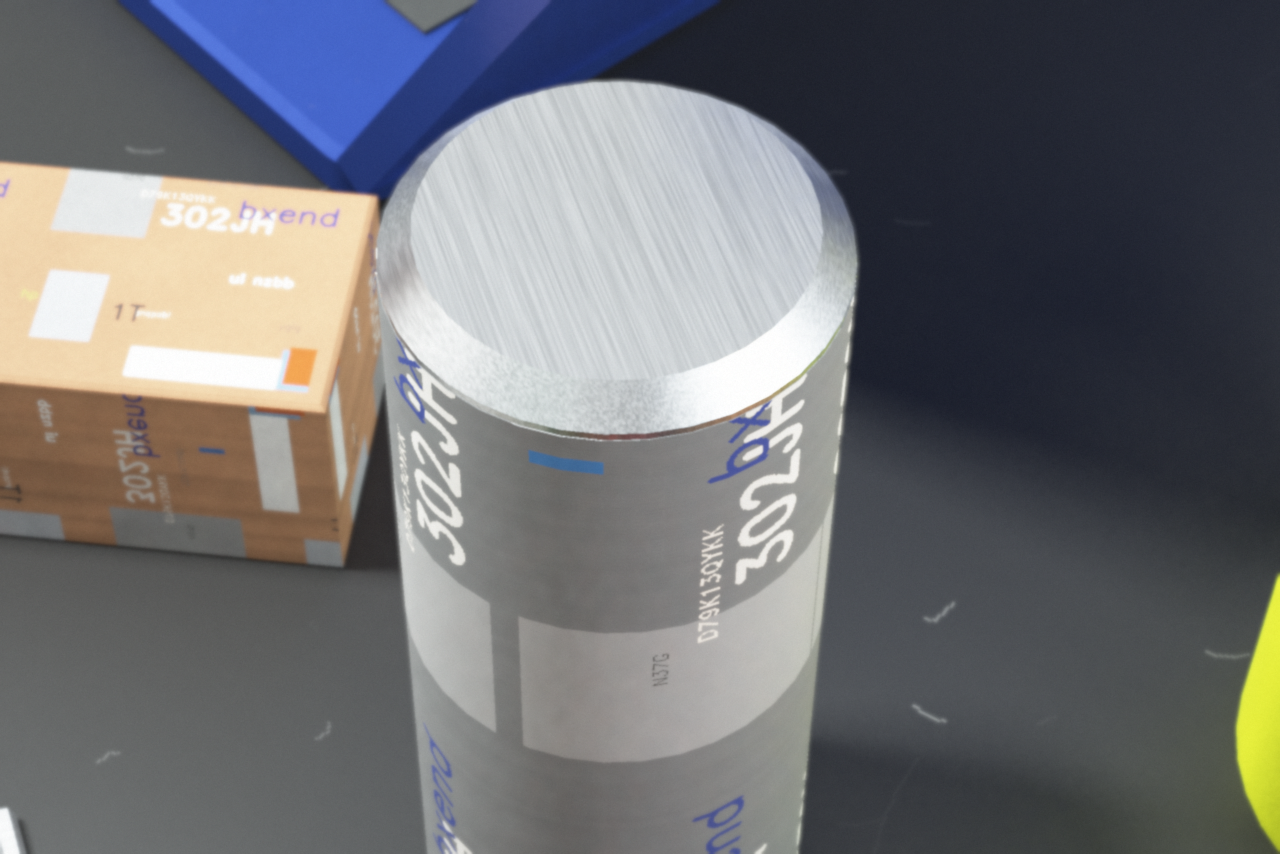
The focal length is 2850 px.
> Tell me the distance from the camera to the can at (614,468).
30.1cm.
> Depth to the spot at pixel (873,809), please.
42.0cm.
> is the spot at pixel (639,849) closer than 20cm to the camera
No.
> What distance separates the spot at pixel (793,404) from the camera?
30.6cm.
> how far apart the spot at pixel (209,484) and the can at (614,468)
14.7cm.
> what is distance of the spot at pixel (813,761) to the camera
42.6cm.
